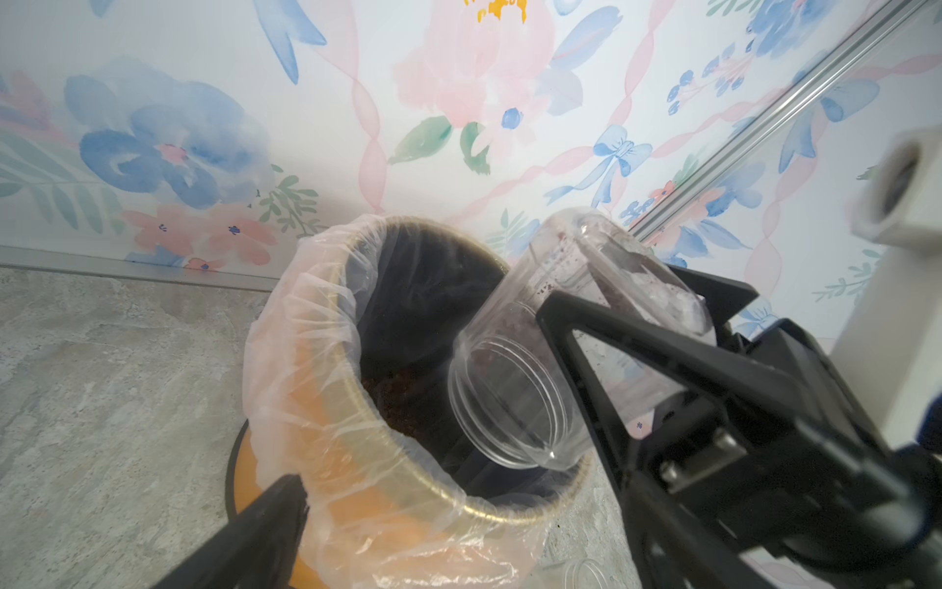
[request] how far left or right do the fingers have to go to be in line with the orange bin located at 305,366
[reply] 7.3 cm left.
[request] Can you tell how far the orange bin located at 305,366 is from the camera?
[reply] About 15.0 cm.
